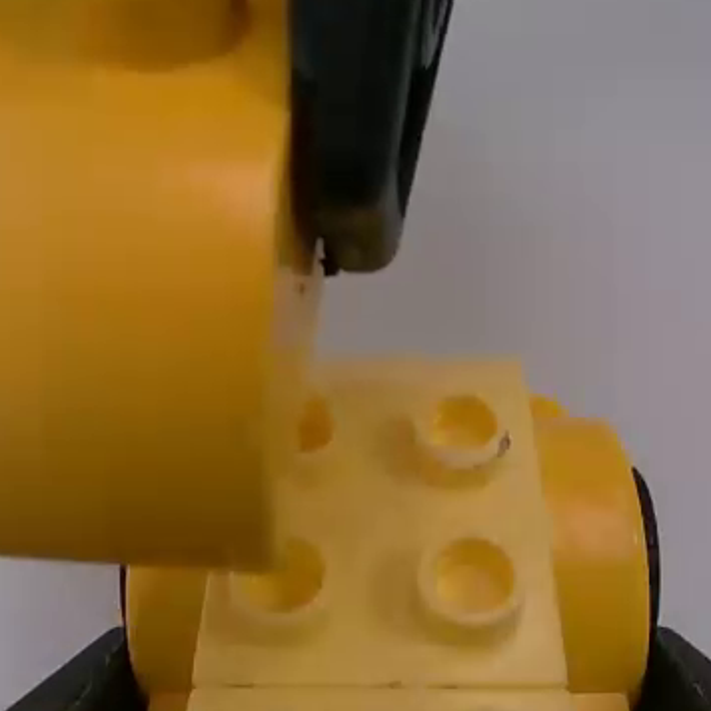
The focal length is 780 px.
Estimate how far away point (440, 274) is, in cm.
15.8
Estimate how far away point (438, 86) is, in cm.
20.3
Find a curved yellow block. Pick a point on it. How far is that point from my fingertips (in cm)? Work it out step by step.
Where the fingertips would meet: at (382, 676), depth ≈ 9.5 cm
Curved yellow block: at (590, 490), depth ≈ 8.5 cm
Ahead = object depth − fingertip depth = 8.5 − 9.5 = -1.0 cm
Right of the fingertips ≈ 2.3 cm
Down from the fingertips ≈ -2.4 cm
Distance = √(ahead² + right² + down²) = √((-1.0)² + 2.3² + (-2.4)²) = 3.5 cm
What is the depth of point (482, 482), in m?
0.078
